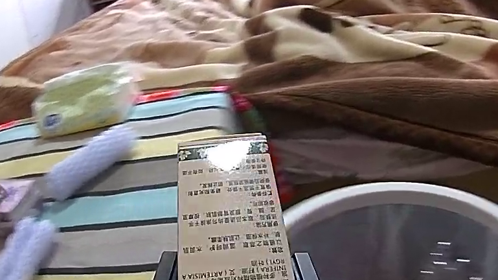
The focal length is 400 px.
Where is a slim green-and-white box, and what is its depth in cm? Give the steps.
Pixel: (230, 249)
Endpoints: (178, 263), (289, 247)
Apparent size = √((289 − 178)² + (263 − 247)²) = 112 px
True size ≈ 2.9 cm
Depth = focal length × true size ÷ apparent size = 400 × 2.9 ÷ 112 = 10.4 cm
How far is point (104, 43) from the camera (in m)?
1.02
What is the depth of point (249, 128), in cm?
56.2
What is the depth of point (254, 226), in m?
0.10
